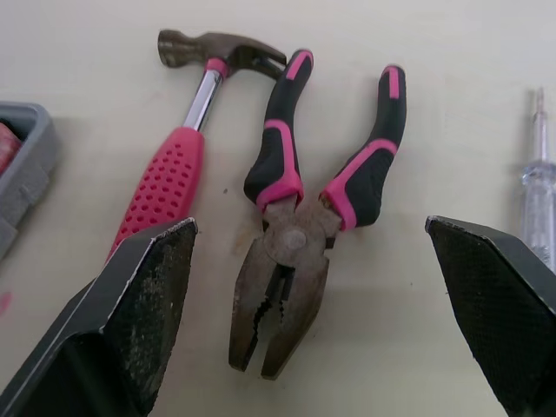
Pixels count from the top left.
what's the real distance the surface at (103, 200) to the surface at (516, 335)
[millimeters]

I get 142 mm.

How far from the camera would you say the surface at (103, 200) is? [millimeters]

Depth: 140 mm.

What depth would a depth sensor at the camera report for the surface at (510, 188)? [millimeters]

Close to 141 mm.

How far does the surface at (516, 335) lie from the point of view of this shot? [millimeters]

Around 63 mm.

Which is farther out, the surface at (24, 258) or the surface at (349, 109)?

I think the surface at (349, 109).

